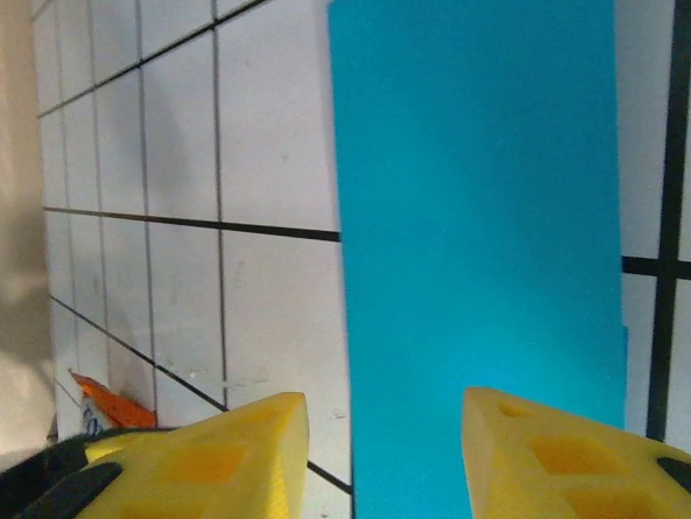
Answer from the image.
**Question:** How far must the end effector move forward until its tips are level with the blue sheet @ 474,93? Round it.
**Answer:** 0.07 m

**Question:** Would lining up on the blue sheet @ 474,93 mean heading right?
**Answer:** yes

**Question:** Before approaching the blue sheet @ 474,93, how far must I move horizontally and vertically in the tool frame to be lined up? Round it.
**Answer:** 0.03 m to the right, 0.05 m up

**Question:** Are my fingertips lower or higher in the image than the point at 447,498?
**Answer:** higher

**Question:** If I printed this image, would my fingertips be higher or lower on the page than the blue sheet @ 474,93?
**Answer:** lower

